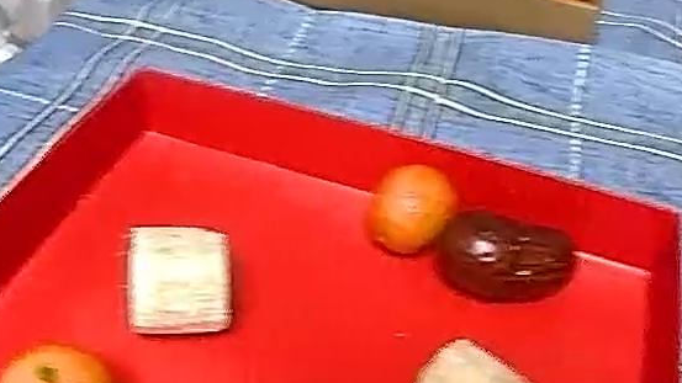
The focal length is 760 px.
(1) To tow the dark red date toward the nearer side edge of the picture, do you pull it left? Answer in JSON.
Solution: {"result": "no"}
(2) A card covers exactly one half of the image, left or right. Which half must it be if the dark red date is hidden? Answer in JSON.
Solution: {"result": "right"}
